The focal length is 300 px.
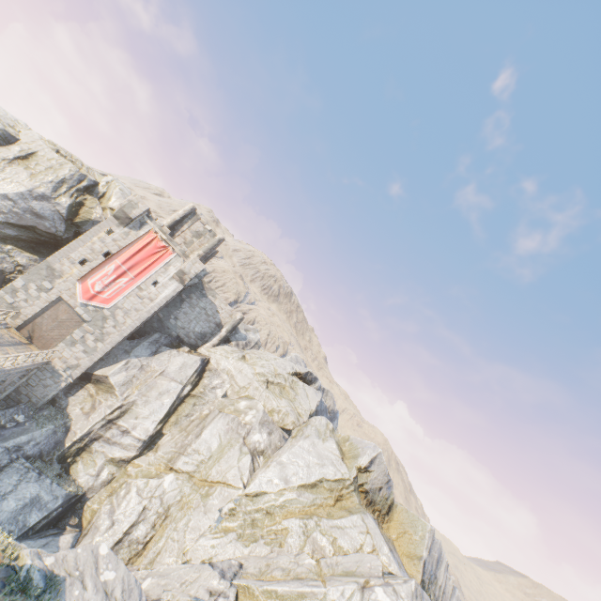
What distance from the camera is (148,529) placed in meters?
18.0

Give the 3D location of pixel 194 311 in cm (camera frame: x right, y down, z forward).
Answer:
(-1140, 117, 3244)

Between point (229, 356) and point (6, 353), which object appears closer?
point (6, 353)

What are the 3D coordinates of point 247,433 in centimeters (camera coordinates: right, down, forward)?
(-416, 1043, 2358)

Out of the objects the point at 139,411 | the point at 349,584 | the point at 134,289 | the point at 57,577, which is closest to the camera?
the point at 57,577

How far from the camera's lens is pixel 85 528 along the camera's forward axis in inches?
744

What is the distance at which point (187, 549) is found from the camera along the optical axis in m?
16.8

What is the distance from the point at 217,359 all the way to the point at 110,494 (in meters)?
13.5

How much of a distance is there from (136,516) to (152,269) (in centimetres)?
1952

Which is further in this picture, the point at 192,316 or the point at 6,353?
the point at 192,316

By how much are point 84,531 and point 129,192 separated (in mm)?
33146

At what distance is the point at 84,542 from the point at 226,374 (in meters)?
15.3

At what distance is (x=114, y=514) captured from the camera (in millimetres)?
18688

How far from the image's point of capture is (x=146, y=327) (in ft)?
100

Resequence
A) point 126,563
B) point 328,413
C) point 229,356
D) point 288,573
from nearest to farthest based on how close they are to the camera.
1. point 288,573
2. point 126,563
3. point 229,356
4. point 328,413

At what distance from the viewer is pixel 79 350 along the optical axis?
25.7m

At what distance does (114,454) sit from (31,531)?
564cm

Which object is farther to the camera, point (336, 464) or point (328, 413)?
point (328, 413)

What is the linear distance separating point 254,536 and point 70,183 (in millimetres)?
32709

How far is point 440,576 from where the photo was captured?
900 inches

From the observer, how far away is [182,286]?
29375mm

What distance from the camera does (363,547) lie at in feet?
58.1

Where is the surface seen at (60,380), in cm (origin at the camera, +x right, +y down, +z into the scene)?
(-1995, 668, 2498)
